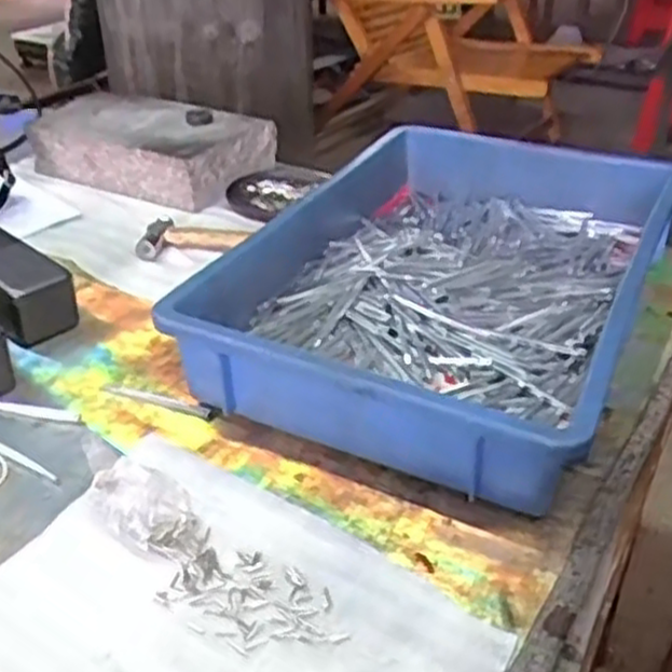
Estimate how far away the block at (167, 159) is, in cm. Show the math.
Edge pixels: (34, 121), (272, 167)
Real size ≈ 28.3 cm
Size in pixels = √((272 - 34)² + (167 - 121)²) = 242 px
Focal length ≈ 820 px
Depth = focal length · real size / size in pixels = 820 · 28.3 / 242 = 95.9 cm
